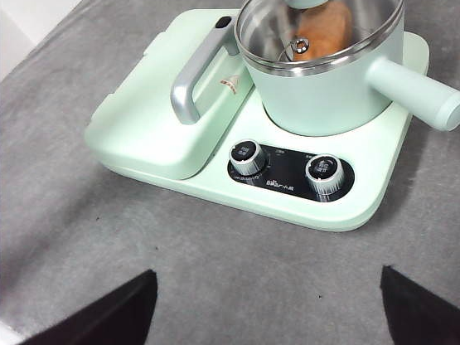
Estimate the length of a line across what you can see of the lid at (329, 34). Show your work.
Actual size ≈ 13.8 cm
Opposite edges: (235, 34), (388, 34)
Size in the image = 388 − 235 = 153 px
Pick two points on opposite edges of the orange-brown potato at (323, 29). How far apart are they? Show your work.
Actual size ≈ 5.2 cm
Opposite edges: (298, 36), (351, 22)
Size in the image = √((351 − 298)² + (36 − 22)²) = 55 px
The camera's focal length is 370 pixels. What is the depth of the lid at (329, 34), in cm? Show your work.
Depth = focal length × actual size ÷ size in the image = 370 × 13.8 ÷ 153 = 33.4 cm
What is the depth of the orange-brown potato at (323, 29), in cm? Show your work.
Depth = focal length × actual size ÷ size in the image = 370 × 5.2 ÷ 55 = 35.0 cm
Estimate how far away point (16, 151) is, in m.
0.63
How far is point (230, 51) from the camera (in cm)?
42.6
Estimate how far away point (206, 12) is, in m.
0.51
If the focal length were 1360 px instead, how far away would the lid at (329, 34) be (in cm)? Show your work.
Depth = focal length × actual size ÷ size in the image = 1360 × 13.8 ÷ 153 = 122.7 cm
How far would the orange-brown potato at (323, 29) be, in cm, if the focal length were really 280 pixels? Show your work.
Depth = focal length × actual size ÷ size in the image = 280 × 5.2 ÷ 55 = 26.5 cm
